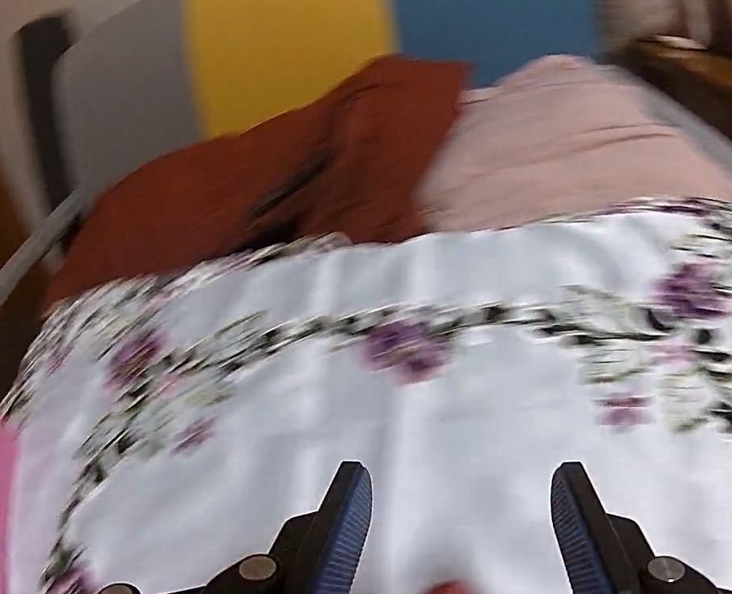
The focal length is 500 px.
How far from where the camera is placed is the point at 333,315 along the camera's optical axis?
0.362 meters

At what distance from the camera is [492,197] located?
504mm

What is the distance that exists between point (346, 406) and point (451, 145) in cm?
42.8

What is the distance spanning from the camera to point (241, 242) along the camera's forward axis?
619 mm

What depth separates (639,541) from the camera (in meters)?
0.073

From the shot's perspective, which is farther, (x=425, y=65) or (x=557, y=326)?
(x=425, y=65)

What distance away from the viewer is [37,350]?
43.5 centimetres

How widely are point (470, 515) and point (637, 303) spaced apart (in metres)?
0.189

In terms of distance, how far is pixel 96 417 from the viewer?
0.337 meters

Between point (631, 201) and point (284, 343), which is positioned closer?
point (284, 343)

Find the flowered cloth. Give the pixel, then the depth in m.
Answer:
(471, 360), 0.296 m

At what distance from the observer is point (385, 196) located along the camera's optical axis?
58.4 centimetres

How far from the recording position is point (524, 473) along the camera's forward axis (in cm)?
22.6

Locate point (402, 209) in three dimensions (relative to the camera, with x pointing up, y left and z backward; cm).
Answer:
(10.4, -4.2, -58.4)

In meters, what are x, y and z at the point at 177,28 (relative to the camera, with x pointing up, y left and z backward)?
(0.521, 0.389, -0.812)

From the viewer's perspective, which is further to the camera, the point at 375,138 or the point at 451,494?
the point at 375,138

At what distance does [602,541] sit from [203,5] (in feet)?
3.308

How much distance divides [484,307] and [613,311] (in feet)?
0.290
